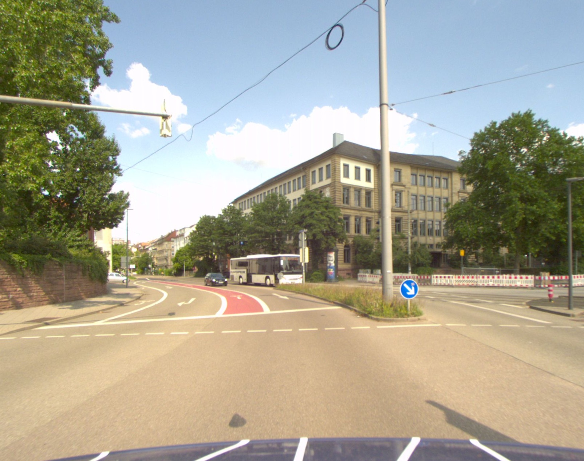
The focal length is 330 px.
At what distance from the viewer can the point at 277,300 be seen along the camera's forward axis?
18.9 m

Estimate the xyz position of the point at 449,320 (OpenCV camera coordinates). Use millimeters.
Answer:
(5257, 2996, 10573)

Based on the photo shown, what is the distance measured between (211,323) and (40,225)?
2400cm

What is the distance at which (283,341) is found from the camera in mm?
7828

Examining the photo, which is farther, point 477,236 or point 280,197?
point 280,197

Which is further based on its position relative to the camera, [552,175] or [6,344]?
[552,175]

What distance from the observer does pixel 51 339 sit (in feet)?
31.4

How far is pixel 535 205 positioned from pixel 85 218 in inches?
1834

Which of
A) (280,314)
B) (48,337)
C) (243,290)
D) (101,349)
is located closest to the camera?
(101,349)

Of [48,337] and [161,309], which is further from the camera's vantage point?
[161,309]

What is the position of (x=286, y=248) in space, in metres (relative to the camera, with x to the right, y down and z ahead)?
(-0.79, 3.11, 54.81)

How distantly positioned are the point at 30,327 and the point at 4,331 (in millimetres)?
770

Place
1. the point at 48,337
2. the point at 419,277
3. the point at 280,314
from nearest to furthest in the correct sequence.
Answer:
the point at 48,337
the point at 280,314
the point at 419,277

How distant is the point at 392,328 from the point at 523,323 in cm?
460

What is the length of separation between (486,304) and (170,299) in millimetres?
19079

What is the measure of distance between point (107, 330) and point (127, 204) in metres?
23.8

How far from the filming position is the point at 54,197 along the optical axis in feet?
86.0

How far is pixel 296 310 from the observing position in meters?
13.8

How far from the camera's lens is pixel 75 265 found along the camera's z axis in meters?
20.1

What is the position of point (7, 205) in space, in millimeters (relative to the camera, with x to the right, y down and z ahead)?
(-11666, -943, 14343)

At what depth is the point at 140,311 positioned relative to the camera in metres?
15.9

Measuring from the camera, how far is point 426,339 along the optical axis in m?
7.72

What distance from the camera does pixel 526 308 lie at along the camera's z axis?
14.0m
